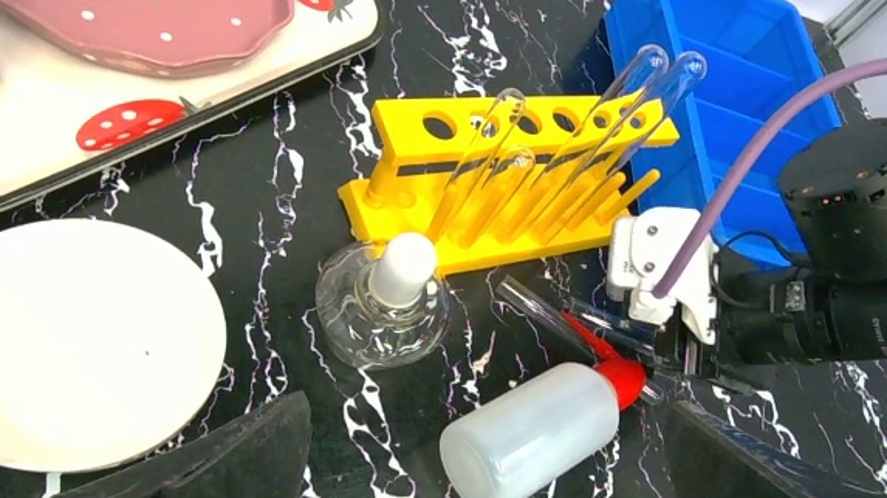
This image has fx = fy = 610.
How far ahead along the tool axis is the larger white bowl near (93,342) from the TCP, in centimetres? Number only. 11.1
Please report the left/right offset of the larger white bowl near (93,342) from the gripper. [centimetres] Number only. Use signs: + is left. 20.5
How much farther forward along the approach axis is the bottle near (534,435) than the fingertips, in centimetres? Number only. 9.5
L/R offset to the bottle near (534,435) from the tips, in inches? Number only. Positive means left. -0.9
